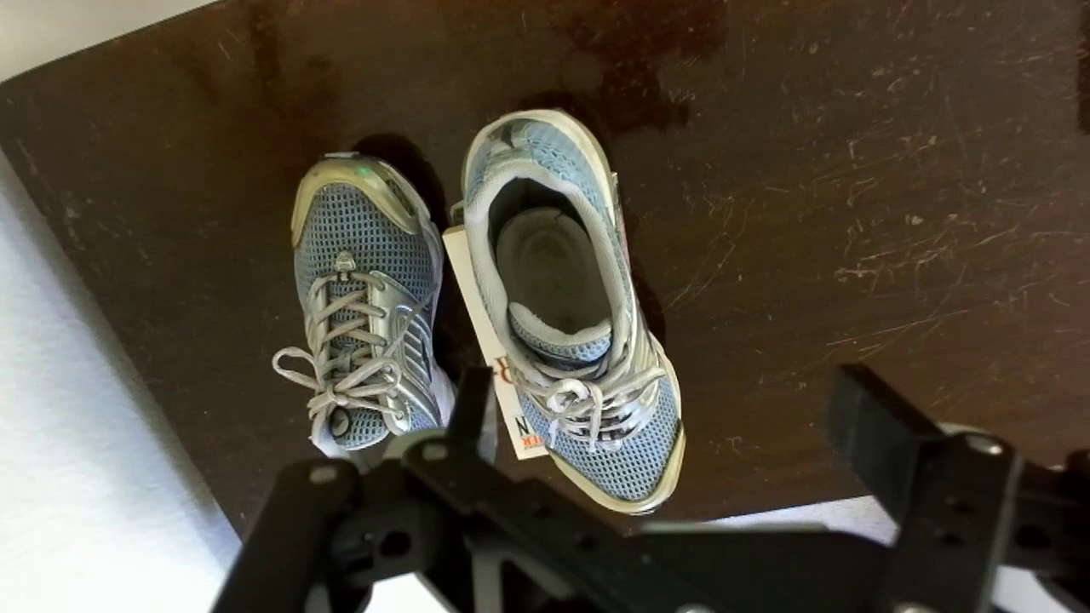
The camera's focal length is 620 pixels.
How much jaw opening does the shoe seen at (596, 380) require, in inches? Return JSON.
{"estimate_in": 2.9}
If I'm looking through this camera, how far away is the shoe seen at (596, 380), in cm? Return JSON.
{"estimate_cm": 32.1}
